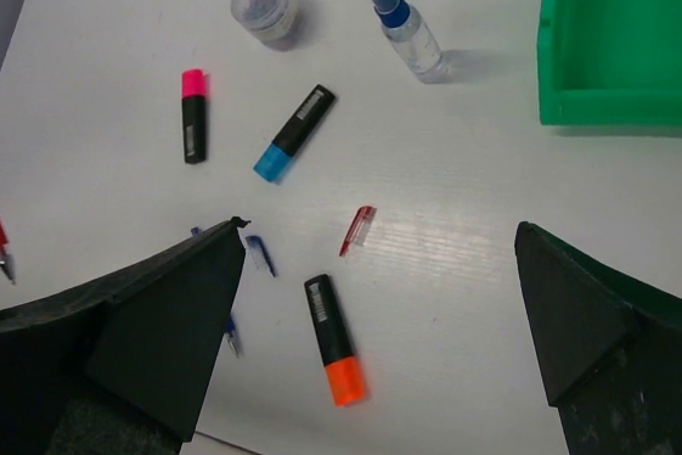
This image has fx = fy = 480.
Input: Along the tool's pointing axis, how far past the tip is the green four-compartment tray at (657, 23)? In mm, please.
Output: 244
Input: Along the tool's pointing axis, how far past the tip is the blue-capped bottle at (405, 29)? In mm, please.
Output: 224
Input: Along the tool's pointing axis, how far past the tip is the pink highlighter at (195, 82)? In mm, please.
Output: 326
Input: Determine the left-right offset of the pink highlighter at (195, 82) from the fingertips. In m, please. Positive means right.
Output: -0.215
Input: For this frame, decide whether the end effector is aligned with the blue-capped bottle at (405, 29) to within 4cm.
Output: Nope.
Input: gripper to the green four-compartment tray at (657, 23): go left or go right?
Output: right
